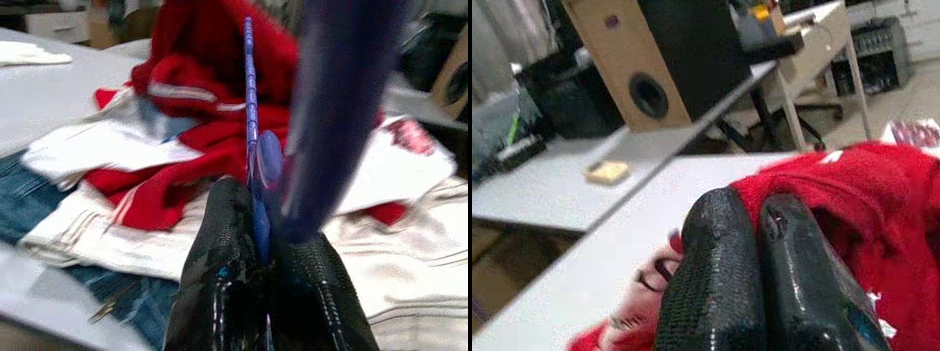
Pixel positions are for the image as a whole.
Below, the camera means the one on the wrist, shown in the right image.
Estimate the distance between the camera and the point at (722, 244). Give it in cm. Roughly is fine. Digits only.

7

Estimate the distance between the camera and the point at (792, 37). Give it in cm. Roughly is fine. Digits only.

103

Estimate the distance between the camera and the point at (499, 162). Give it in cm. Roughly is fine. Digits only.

111

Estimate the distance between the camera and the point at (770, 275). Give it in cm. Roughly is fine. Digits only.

7

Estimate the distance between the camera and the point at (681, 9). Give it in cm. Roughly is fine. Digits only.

88

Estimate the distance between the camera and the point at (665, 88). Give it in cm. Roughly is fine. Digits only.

88

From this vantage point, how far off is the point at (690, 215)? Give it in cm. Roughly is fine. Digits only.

8

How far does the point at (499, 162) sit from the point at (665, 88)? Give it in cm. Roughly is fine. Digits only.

54

